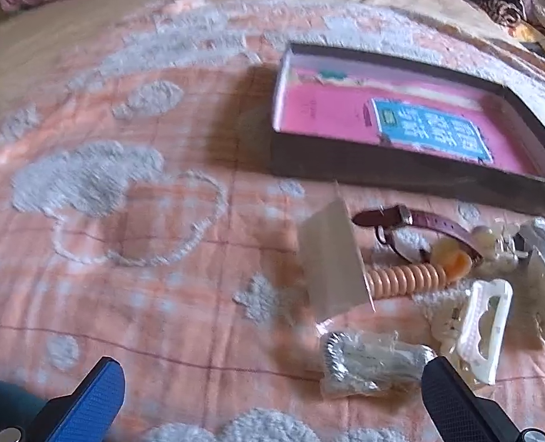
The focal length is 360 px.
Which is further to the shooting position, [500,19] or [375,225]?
[500,19]

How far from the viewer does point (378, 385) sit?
0.560 feet

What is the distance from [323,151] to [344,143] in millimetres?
16

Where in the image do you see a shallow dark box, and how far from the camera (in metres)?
(418, 165), 0.254 metres

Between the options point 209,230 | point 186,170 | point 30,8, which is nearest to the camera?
point 209,230

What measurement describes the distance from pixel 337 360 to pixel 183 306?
9.4 centimetres

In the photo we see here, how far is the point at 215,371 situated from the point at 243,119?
0.773 ft

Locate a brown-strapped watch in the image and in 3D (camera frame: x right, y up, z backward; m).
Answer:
[414, 219], at (0.084, 0.002, -0.203)

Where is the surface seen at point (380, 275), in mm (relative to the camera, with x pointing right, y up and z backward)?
(66, -32, -213)

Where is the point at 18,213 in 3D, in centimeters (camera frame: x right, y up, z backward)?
(-21.0, 1.2, -24.8)

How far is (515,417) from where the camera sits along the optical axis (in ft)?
0.529

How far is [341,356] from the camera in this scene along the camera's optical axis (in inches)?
6.73

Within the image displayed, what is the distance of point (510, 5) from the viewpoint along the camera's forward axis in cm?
118.6

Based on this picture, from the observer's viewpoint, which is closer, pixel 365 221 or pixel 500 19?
pixel 365 221

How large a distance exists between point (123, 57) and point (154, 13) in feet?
0.792

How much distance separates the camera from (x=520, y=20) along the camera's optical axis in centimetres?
122.1

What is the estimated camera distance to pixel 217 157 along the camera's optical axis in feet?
0.958

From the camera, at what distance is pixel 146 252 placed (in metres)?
0.229

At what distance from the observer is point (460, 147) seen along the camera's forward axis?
0.325 metres

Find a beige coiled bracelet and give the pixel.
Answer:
[407,280]
